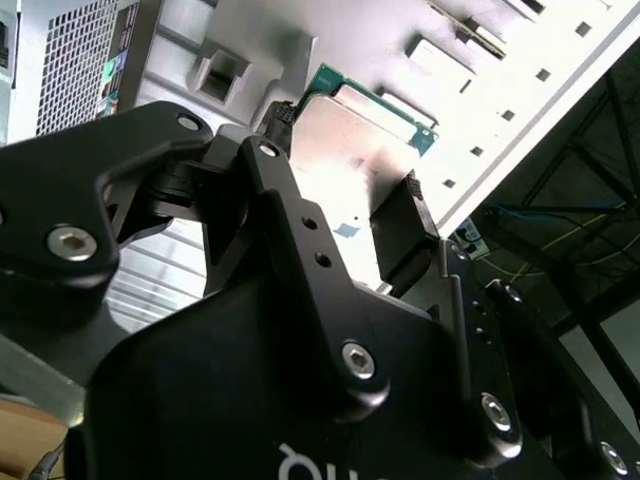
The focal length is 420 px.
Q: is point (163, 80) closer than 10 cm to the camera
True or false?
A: false
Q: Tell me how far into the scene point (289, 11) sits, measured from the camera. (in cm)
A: 31.5 cm
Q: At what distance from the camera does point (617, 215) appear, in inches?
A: 55.5 in
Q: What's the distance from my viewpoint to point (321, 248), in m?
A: 0.087 m
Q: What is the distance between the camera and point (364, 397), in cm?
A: 6.3 cm
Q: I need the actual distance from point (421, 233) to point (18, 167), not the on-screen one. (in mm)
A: 109 mm
